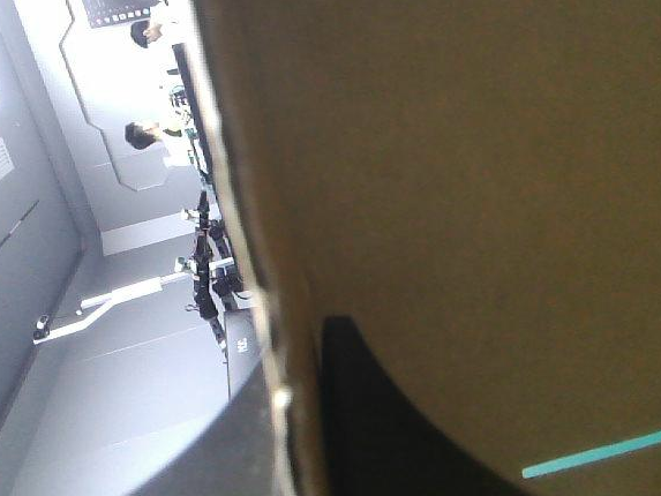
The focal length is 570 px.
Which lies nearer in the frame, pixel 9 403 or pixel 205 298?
pixel 205 298

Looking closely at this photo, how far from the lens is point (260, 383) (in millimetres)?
90

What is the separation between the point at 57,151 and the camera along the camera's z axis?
195.33 inches

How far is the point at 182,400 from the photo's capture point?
11.706 feet

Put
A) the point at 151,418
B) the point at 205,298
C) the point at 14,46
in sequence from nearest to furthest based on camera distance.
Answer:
the point at 205,298 < the point at 151,418 < the point at 14,46

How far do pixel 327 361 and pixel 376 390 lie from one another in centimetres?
1.5

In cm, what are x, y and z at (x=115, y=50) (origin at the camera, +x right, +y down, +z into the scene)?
(-190.0, -175.5, 492.1)

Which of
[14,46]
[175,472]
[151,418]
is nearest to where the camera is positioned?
[175,472]

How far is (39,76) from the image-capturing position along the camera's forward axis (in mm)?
4763

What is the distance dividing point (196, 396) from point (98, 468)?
65.1 centimetres

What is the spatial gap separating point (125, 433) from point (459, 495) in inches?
146.38

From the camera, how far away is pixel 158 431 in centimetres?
336.9

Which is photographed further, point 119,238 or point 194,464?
point 119,238

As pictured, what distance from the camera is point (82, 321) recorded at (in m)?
2.476

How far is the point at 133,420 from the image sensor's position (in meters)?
3.492

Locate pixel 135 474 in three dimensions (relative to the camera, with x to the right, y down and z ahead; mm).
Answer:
(-1038, 1203, 3119)

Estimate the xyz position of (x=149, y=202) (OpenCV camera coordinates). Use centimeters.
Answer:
(-173.5, -43.7, 540.4)

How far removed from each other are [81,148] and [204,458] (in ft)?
18.191

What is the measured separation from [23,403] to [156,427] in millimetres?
939

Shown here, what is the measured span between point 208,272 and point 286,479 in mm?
2224

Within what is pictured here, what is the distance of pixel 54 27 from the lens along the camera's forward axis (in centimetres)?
471.5

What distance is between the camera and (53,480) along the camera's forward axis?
3.191 metres

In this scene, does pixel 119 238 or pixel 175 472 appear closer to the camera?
pixel 175 472
